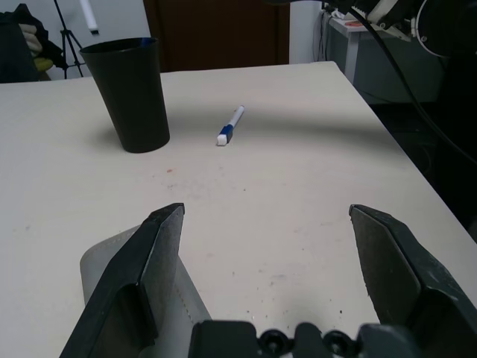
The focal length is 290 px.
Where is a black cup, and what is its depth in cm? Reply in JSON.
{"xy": [123, 66], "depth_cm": 28.6}
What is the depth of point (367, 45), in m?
1.875
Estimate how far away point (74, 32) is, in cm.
197.8
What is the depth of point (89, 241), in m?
0.235
